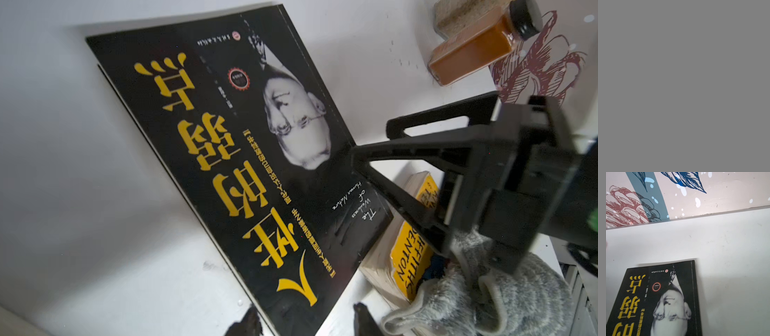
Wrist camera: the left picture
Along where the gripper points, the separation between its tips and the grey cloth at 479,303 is 7.6cm.
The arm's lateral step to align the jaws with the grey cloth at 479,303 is 15.3cm right.
